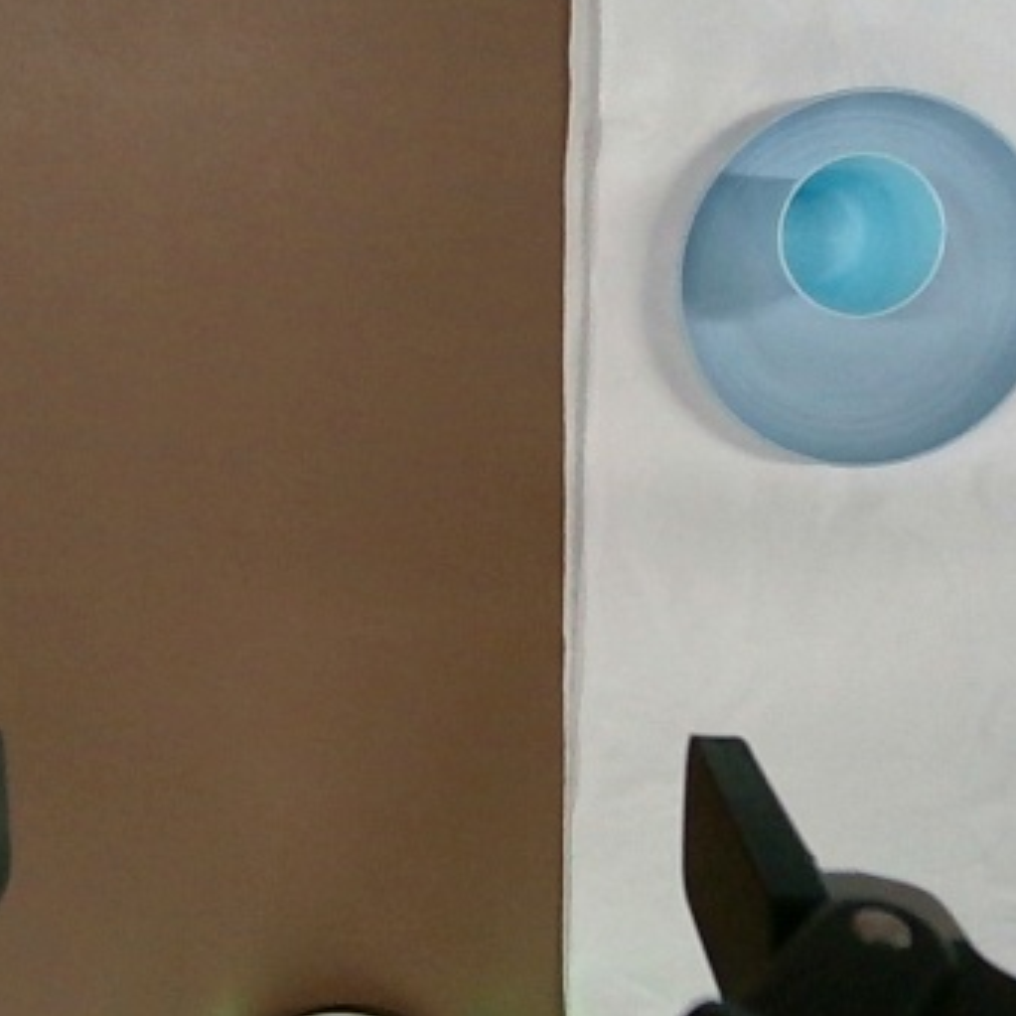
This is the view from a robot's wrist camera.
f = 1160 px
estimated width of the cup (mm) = 81
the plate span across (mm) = 199
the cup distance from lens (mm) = 609
